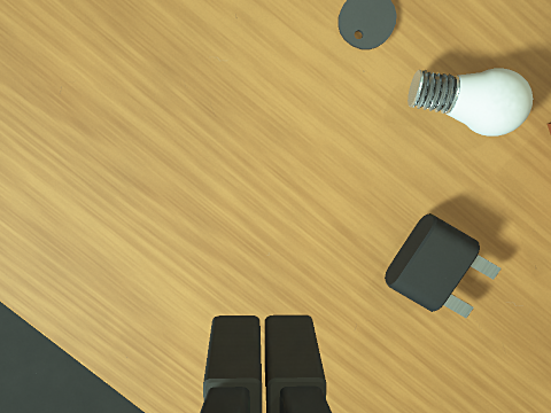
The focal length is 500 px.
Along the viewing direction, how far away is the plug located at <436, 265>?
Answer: 22.5 cm
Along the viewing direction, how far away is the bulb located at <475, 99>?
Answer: 21.0 cm
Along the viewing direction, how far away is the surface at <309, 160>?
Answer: 24.0 cm
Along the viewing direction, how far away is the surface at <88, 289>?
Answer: 25.1 cm
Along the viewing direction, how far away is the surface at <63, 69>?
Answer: 23.4 cm
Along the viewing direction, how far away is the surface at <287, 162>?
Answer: 24.0 cm
